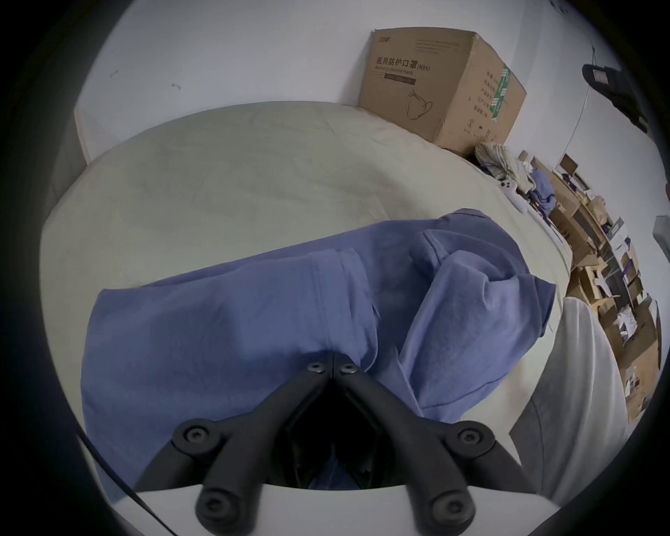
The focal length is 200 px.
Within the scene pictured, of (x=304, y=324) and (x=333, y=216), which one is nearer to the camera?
(x=304, y=324)

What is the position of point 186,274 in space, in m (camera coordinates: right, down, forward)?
(-0.124, 0.005, 0.136)

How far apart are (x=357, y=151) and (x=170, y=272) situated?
362 mm

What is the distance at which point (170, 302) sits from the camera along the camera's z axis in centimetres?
10.9

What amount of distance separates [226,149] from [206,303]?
0.31 m

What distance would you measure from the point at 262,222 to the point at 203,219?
66 mm

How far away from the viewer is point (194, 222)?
0.562 ft

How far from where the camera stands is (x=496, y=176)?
54.2 cm

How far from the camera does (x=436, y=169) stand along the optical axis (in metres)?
0.38

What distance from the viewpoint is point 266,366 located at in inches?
4.15

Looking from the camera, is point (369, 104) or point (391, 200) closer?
point (391, 200)

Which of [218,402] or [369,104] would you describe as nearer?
[218,402]

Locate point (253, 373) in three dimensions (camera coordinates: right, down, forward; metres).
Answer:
(-0.049, 0.063, 0.103)

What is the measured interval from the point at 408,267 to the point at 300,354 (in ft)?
0.37

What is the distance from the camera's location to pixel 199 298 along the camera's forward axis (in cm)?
11.4

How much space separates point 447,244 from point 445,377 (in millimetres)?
104

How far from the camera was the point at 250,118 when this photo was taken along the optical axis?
0.44 m

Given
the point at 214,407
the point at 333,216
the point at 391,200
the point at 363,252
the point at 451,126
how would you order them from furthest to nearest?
the point at 451,126
the point at 391,200
the point at 333,216
the point at 363,252
the point at 214,407

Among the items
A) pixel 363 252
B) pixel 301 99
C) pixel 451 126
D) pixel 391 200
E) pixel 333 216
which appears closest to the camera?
pixel 363 252

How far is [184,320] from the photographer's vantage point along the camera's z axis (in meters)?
0.11

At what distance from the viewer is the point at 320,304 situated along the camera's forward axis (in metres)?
0.12

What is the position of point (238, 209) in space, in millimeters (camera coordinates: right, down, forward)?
(-103, -63, 190)

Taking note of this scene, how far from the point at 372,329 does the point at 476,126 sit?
92.9 centimetres
